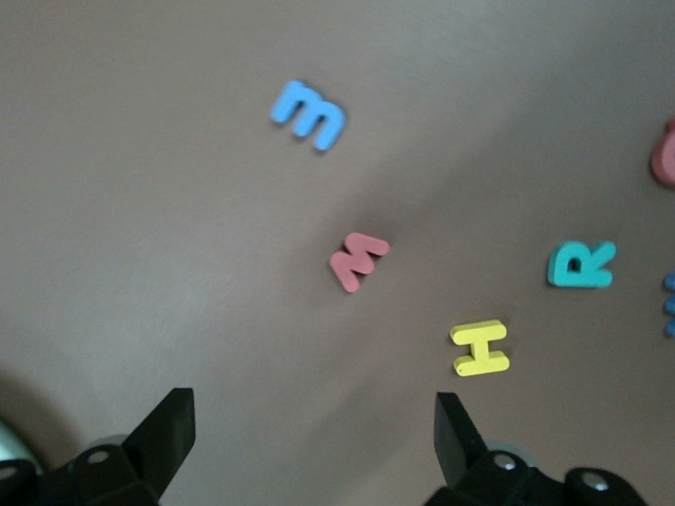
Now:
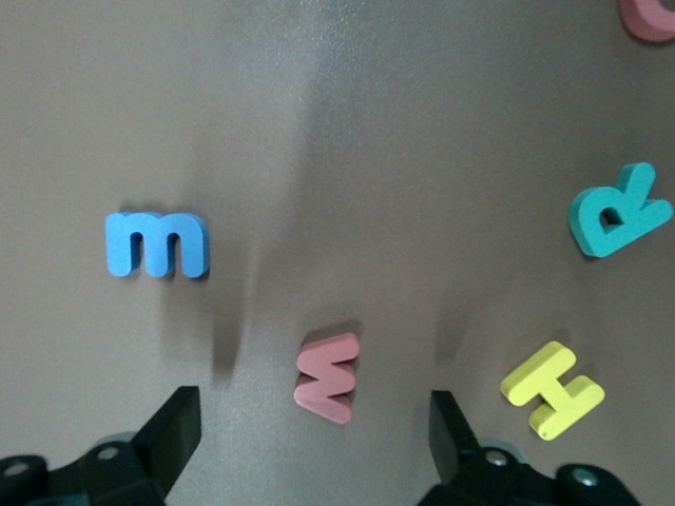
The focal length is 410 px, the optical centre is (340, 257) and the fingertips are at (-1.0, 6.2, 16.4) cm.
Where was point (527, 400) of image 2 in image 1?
[462, 343]
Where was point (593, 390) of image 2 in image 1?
[503, 360]
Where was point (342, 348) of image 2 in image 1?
[378, 245]
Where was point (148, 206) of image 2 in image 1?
[316, 89]
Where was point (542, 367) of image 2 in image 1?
[482, 329]
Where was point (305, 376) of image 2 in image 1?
[345, 249]
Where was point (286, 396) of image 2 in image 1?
[324, 255]
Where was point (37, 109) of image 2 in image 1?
out of view
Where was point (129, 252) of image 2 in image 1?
[289, 109]
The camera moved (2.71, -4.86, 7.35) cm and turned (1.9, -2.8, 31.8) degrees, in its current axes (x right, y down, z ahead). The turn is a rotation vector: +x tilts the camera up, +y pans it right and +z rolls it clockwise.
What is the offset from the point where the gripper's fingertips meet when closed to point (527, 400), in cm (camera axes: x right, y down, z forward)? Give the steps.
Match in image 1: (462, 343)
Lens distortion: small
Corrected for the turn = (462, 343) rotated by (-1.9, 2.8, -31.8) degrees = (515, 274)
Disparity in y = 274 − 400 = -126 px
Pixels from centre = 274 − 257 = 17 px
Depth = (focal length × move down − pixels from centre × move ahead) ÷ disparity = (410 × (-4.86) − 17 × 7.35) ÷ (-126) = (-1992.6 − 124.95) ÷ (-126) = -2117.55 ÷ (-126) = 16.8 cm
Right of the camera = (x − centre x) × depth ÷ focal length = (527 − 340) × 16.8 ÷ 410 = 7.7 cm
Down from the camera = (y − centre y) × depth ÷ focal length = (400 − 257) × 16.8 ÷ 410 = 5.9 cm
Offset = (right, down, depth) − fingertips = (7.7, 5.9, 16.8) − (-1.0, 6.2, 16.4) = (8.7, -0.3, 0.4) cm
Would the fingertips close on that exact spot? no
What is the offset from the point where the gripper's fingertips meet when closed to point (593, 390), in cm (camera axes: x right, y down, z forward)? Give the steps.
Match in image 1: (503, 360)
Lens distortion: small
Corrected for the turn = (503, 360) rotated by (-1.9, 2.8, -31.8) degrees = (561, 266)
Disparity in y = 266 − 390 = -124 px
Pixels from centre = 266 − 257 = 9 px
Depth = (focal length × move down − pixels from centre × move ahead) ÷ disparity = (410 × (-4.86) − 9 × 7.35) ÷ (-124) = (-1992.6 − 66.15) ÷ (-124) = -2058.75 ÷ (-124) = 16.6 cm
Right of the camera = (x − centre x) × depth ÷ focal length = (593 − 340) × 16.6 ÷ 410 = 10.2 cm
Down from the camera = (y − centre y) × depth ÷ focal length = (390 − 257) × 16.6 ÷ 410 = 5.4 cm
Offset = (right, down, depth) − fingertips = (10.2, 5.4, 16.6) − (-1.0, 6.2, 16.4) = (11.2, -0.8, 0.2) cm
Would the fingertips close on that exact spot? no
